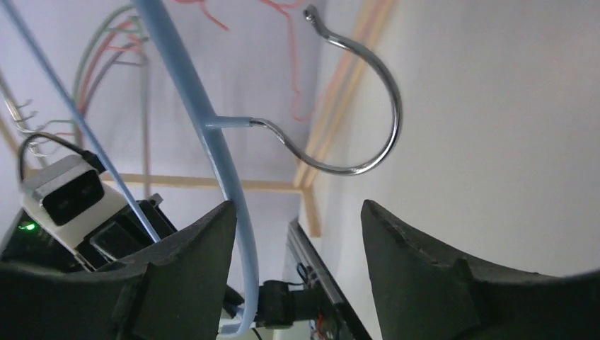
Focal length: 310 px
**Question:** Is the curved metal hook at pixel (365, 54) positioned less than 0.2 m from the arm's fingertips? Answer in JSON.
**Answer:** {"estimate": false}

